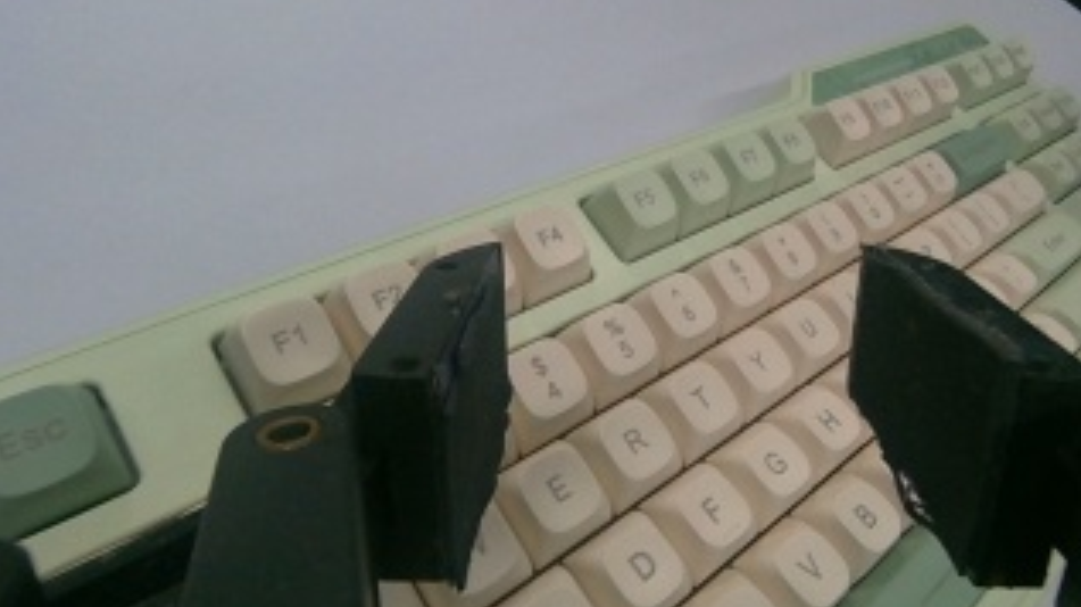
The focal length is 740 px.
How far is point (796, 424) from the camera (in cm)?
15.9
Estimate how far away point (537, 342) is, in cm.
14.3
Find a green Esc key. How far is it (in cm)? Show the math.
Position in the image: (39, 451)
Endpoints: (14, 398), (66, 520)
Apparent size = √((66 - 14)² + (520 - 398)²) = 133 px
True size ≈ 1.9 cm
Distance = focal length × true size / apparent size = 740 × 1.9 / 133 = 10.6 cm
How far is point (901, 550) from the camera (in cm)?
15.2
